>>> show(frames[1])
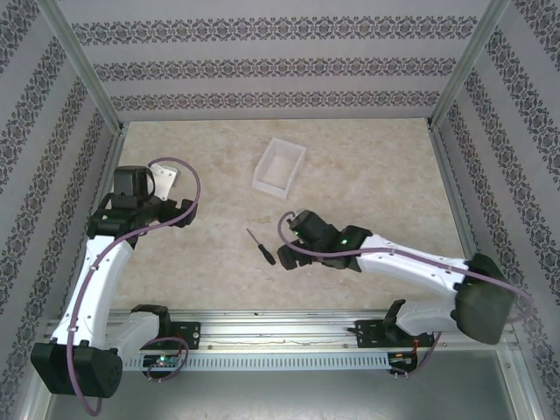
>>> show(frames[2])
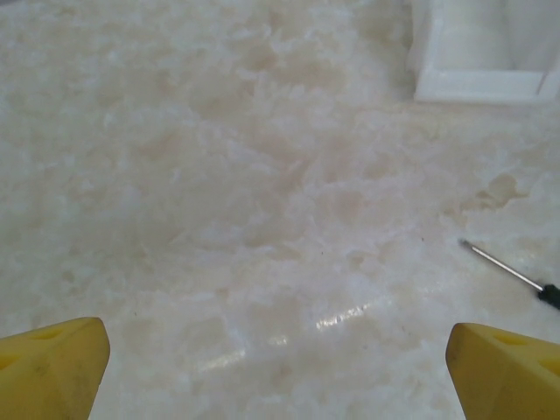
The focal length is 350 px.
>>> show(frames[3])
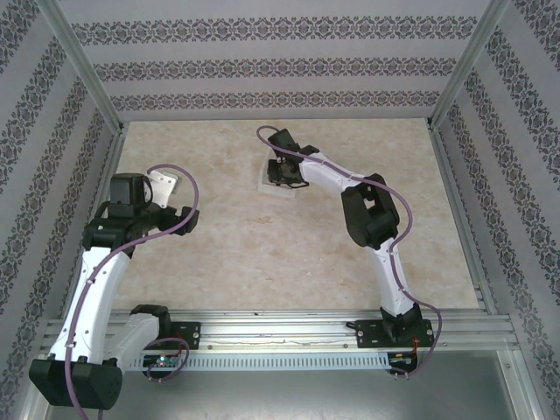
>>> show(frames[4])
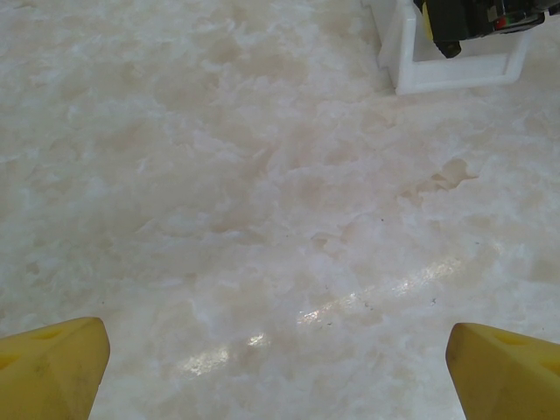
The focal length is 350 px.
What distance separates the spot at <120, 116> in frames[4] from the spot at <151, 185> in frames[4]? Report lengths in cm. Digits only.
9.1
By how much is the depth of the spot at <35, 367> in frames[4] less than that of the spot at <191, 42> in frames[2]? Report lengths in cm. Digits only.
32.9
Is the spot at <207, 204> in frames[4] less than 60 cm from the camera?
yes
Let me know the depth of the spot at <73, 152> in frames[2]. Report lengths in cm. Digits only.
36.2
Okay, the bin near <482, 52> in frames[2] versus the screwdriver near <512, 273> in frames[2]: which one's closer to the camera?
screwdriver
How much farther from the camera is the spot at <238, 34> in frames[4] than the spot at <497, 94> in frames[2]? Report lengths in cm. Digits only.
8.4
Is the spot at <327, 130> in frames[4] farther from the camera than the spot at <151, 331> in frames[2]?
yes
